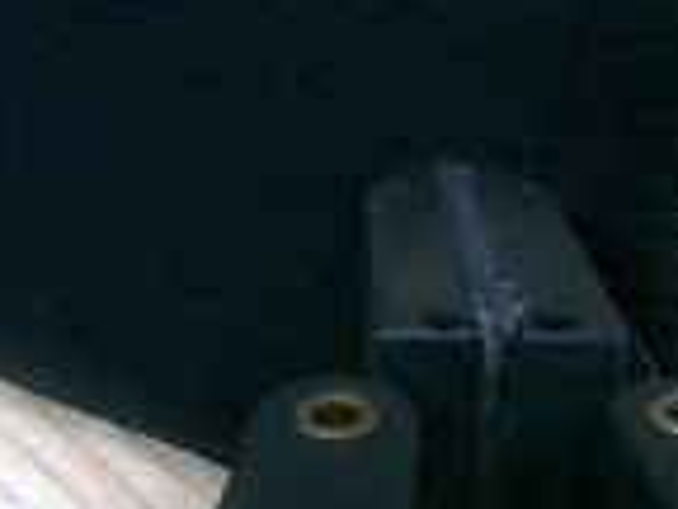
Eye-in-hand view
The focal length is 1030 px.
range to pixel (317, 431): 7.1 cm
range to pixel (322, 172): 10.2 cm
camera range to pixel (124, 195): 10.3 cm
